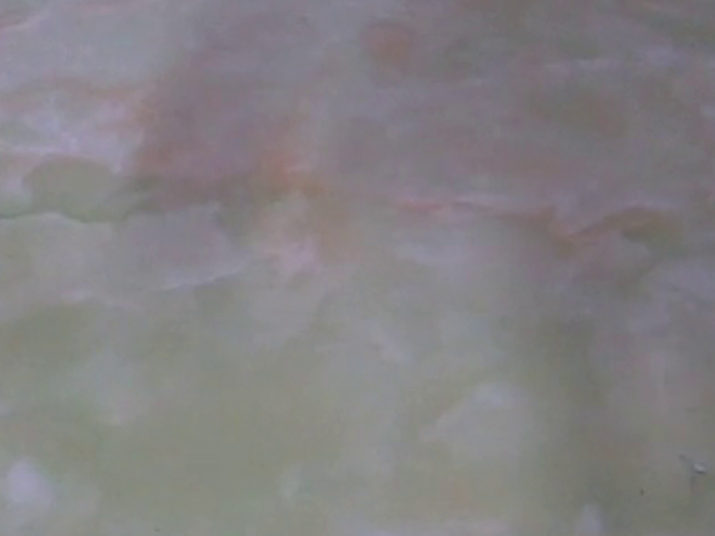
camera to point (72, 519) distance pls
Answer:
About 0.172 m.
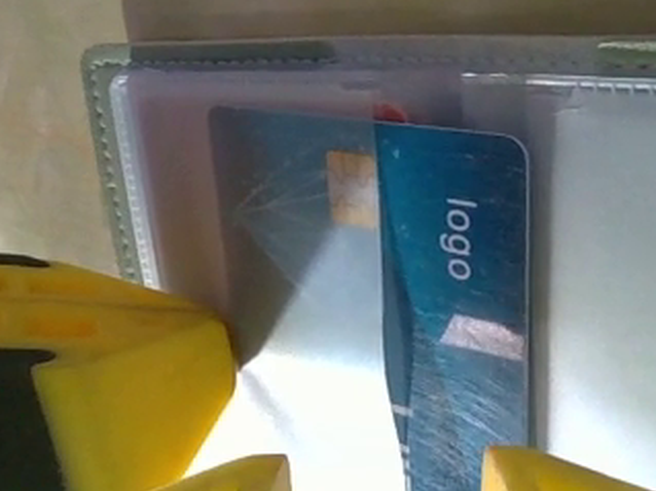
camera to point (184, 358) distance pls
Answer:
About 0.129 m.
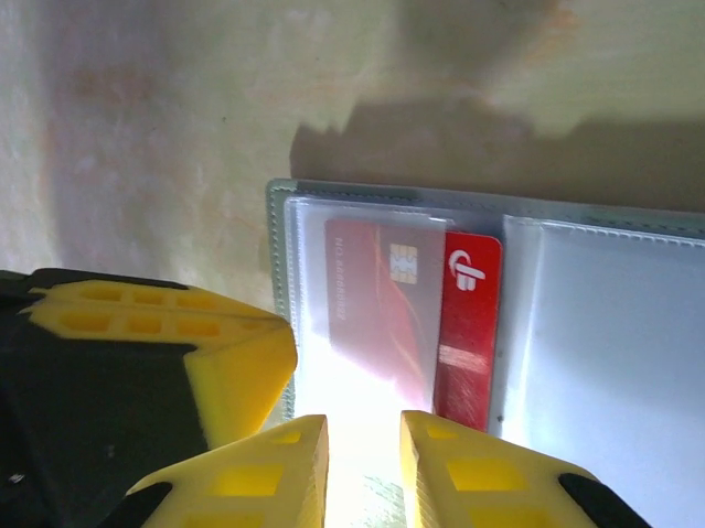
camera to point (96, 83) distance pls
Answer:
About 0.215 m.
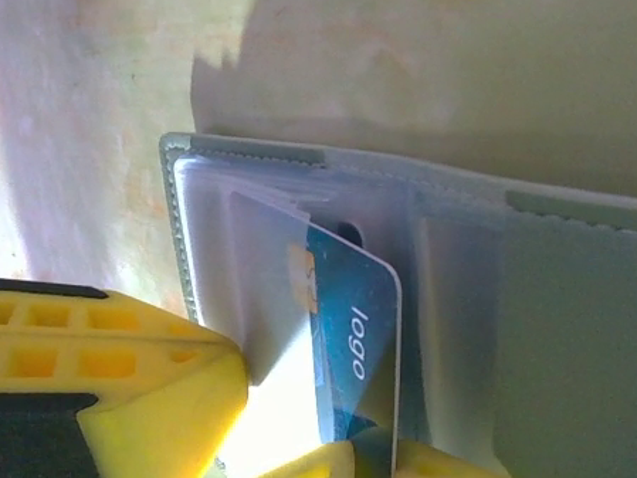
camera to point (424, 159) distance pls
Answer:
About 0.087 m.
